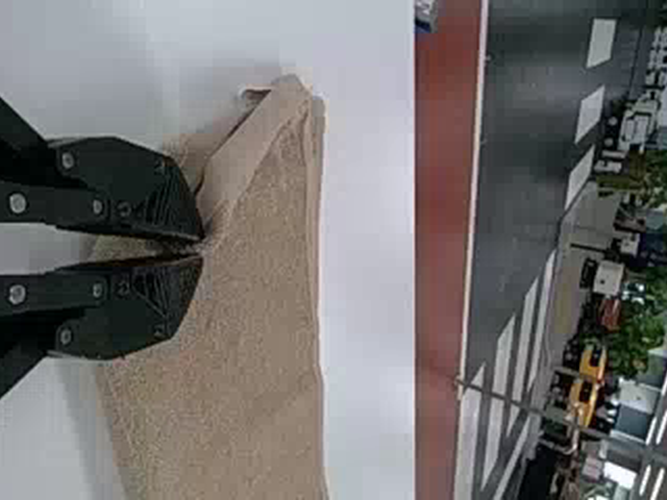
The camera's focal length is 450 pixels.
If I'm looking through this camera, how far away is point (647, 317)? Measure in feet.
Approximately 32.9 ft.

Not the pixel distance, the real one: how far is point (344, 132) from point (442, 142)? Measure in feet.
Approximately 7.6 ft.

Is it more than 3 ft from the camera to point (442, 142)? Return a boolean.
True

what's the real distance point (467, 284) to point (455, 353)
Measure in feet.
Approximately 1.9 ft.

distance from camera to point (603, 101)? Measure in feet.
Approximately 22.8 ft.

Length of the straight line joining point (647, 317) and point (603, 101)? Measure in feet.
Approximately 19.0 ft.

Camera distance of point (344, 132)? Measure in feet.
Approximately 1.2 ft.

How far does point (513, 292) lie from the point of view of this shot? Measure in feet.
Approximately 15.2 ft.

